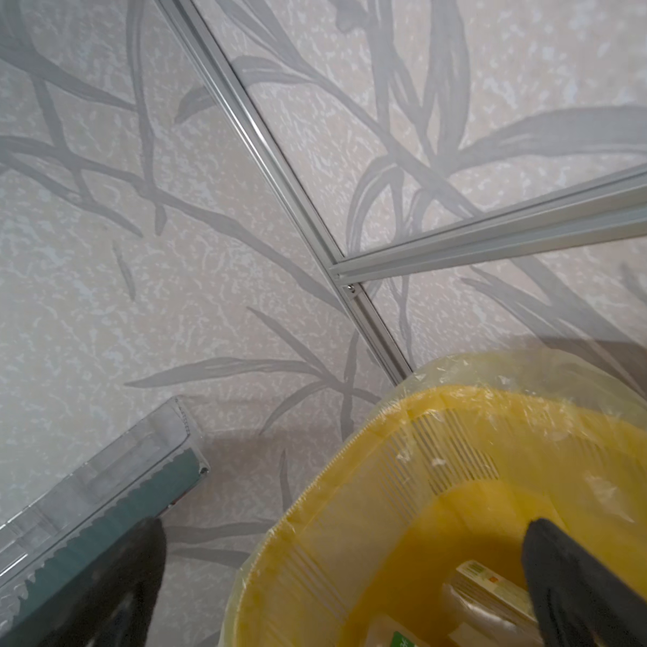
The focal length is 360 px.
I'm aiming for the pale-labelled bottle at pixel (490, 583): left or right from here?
right
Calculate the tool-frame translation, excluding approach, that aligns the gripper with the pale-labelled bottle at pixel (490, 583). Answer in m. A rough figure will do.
right by 0.14; down by 0.26
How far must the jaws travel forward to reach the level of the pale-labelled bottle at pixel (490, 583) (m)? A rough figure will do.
0.14
